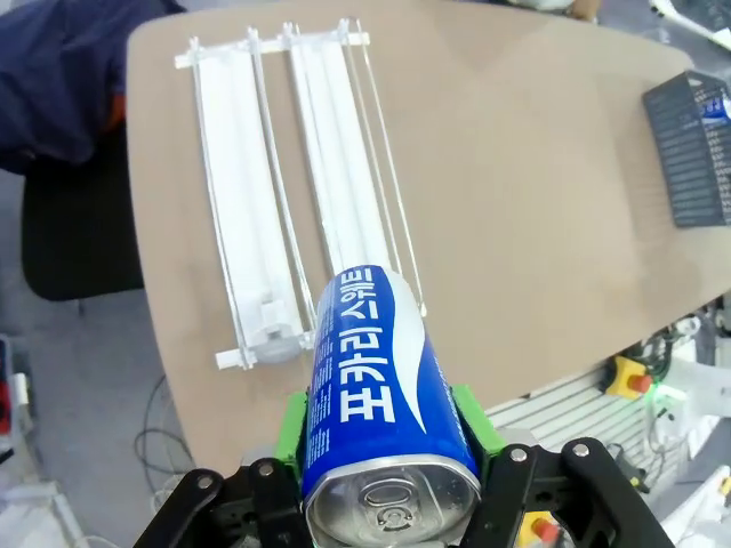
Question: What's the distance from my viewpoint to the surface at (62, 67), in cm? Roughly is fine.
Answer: 58 centimeters

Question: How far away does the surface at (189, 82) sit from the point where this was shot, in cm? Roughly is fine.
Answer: 43 centimeters

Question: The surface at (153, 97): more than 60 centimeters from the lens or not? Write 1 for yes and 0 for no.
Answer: 0

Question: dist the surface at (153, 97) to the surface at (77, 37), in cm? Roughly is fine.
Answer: 44 centimeters

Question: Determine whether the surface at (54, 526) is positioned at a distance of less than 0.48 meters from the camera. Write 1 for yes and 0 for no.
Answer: 0

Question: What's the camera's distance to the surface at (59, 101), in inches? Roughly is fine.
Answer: 25 inches

